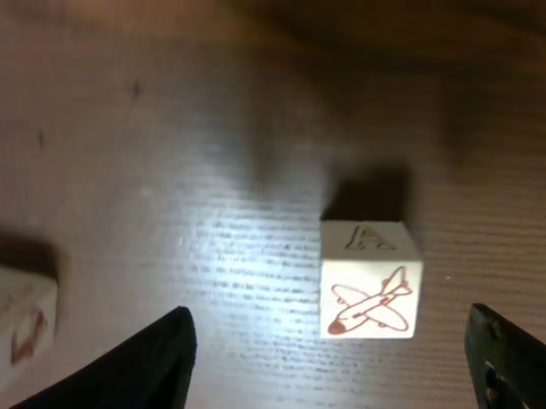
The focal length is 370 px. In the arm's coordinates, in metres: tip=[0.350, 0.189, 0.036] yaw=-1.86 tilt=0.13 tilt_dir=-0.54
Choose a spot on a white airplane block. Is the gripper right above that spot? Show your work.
White airplane block: pixel (369, 289)
Where the gripper would land: (320, 300)
Gap right in the picture ≈ 0.015 m
Gap up in the picture ≈ 0.003 m
Picture right, in the arm's axes = (cos(yaw), sin(yaw)) = (cos(-1.86), sin(-1.86)) = (-0.285, -0.958)
Picture up, in the arm's axes = (-sin(yaw), cos(yaw)) = (0.958, -0.285)
Move = gap right × picture right + gap up × picture up = 0.015 × (-0.285, -0.958) + 0.003 × (0.958, -0.285) = (-0.001, -0.015) m
Target = tip + move = (0.350, 0.189) + (-0.001, -0.015) = (0.349, 0.174) m
Length of the move = √((-0.001)² + (-0.015)²) = 0.015 m
Lined up (within 0.02 m)? 0.015 < 0.02, so yes
